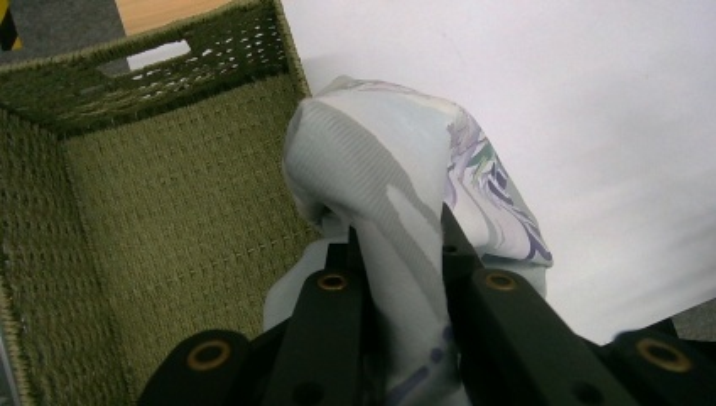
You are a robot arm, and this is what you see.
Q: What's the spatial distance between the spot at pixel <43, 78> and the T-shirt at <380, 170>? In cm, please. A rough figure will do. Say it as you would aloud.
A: Thirty-six centimetres.
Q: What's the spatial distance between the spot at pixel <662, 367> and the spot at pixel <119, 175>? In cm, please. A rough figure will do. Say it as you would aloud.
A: Forty-four centimetres.
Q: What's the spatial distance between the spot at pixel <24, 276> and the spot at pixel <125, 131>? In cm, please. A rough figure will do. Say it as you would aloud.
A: Seventeen centimetres.
